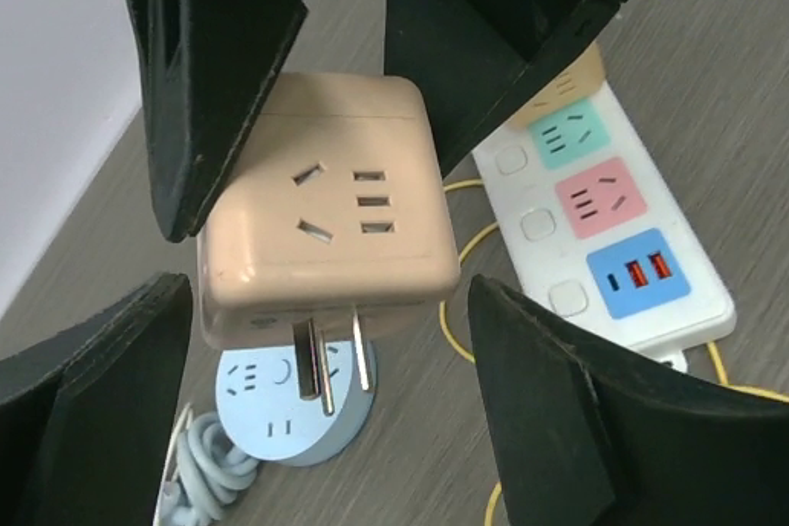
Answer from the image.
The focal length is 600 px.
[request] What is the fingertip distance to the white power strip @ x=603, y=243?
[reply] Approx. 17.7 centimetres.
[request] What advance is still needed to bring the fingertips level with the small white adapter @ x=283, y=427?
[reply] Approx. 4.4 centimetres.
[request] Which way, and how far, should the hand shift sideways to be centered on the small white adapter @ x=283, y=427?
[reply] 3.1 centimetres left.
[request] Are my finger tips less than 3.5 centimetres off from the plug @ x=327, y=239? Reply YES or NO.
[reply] YES.
